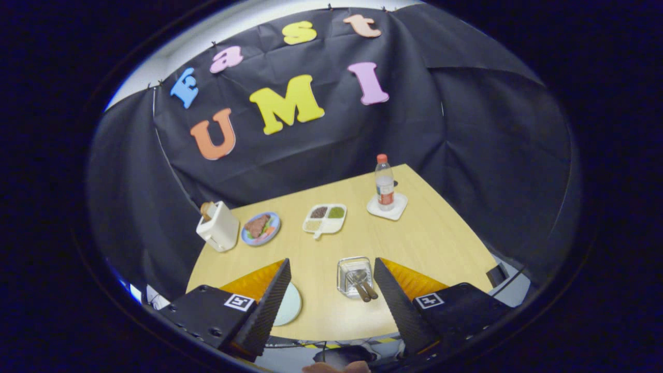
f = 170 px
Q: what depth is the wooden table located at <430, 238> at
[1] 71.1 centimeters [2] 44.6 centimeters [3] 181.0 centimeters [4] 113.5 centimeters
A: 2
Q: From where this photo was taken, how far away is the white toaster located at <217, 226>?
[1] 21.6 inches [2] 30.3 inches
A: 1
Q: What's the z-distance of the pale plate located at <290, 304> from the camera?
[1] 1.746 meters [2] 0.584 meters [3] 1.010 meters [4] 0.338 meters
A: 4
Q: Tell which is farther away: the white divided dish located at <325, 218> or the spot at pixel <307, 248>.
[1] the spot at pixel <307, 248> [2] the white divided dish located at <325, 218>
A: 2
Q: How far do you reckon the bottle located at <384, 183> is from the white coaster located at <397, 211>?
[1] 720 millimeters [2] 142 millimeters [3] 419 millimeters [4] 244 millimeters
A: 2
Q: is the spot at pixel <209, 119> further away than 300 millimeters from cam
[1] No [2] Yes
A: 2
